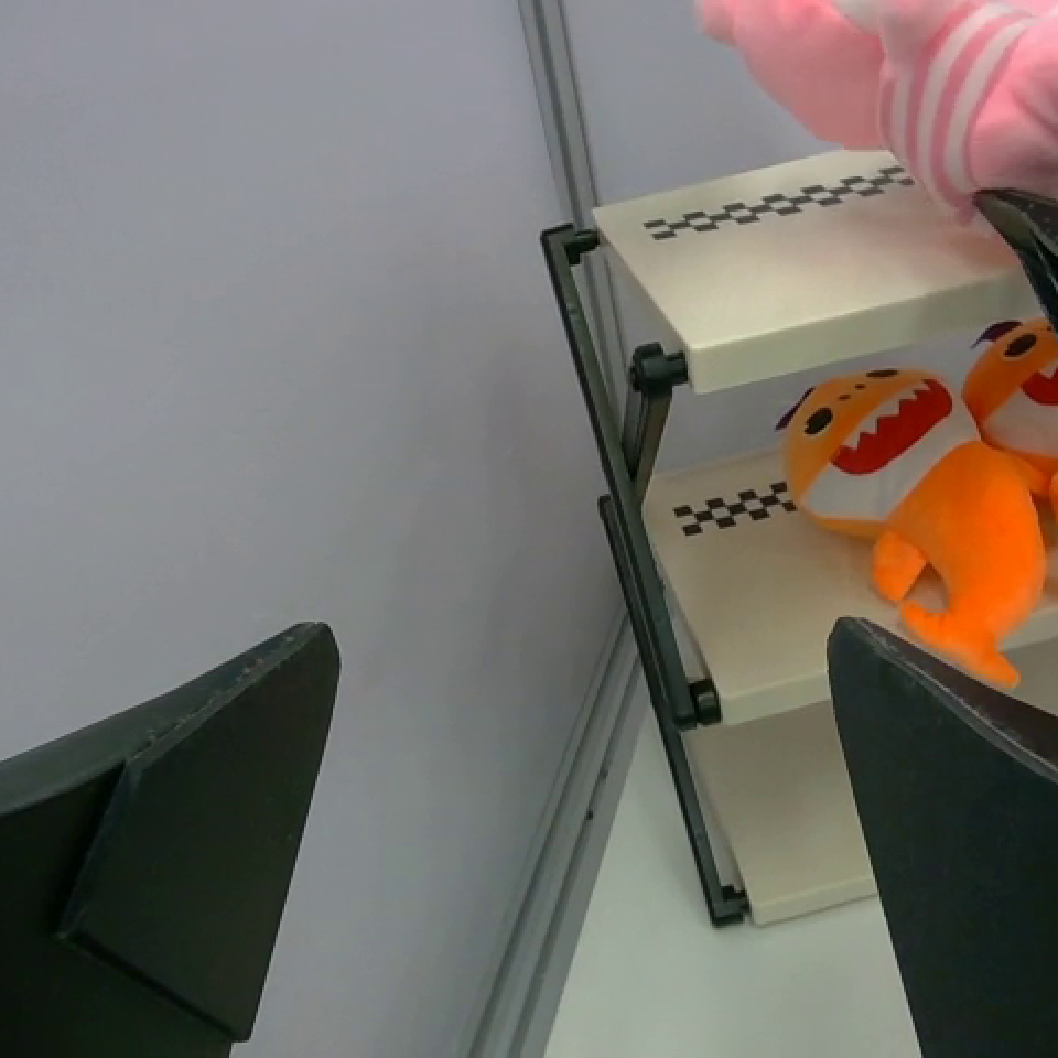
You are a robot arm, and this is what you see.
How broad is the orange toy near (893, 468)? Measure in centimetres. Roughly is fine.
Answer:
I'd say 10 centimetres.
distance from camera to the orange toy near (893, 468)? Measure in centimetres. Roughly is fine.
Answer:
It's roughly 50 centimetres from the lens.
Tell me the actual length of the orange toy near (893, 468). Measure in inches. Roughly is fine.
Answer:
Approximately 7 inches.
